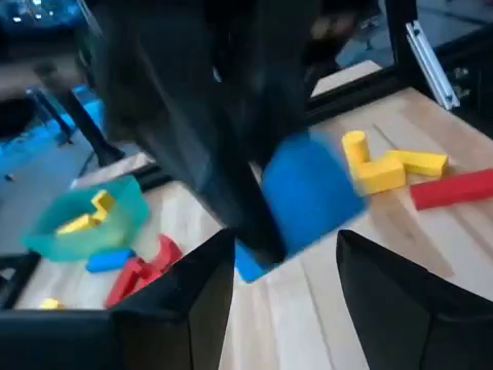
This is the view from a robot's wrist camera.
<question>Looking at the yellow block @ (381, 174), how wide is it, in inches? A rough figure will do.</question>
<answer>approx. 2 inches</answer>
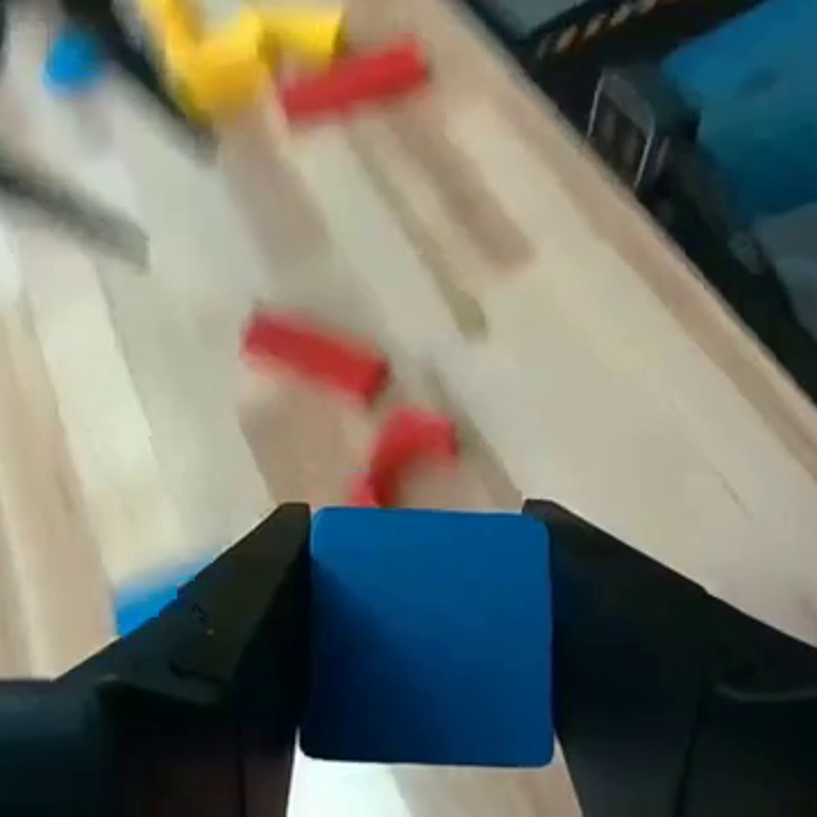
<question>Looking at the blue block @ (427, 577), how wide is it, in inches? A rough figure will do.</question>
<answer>approx. 1 inch</answer>
